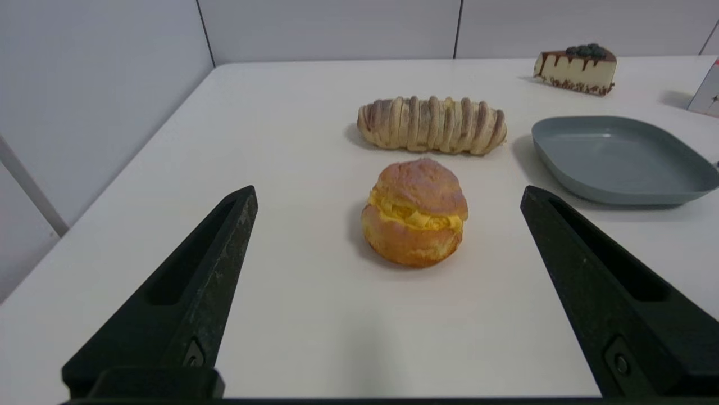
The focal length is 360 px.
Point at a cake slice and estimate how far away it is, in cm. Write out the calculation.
Location: (575, 69)
Endpoints: (571, 89), (579, 46)
Apparent size = √((579 − 571)² + (89 − 46)²) = 44 px
Actual size ≈ 5.5 cm
Distance = focal length × actual size / apparent size = 360 × 5.5 / 44 = 45.0 cm
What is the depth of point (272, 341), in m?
0.21
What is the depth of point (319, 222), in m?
0.30
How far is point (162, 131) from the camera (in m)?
0.43
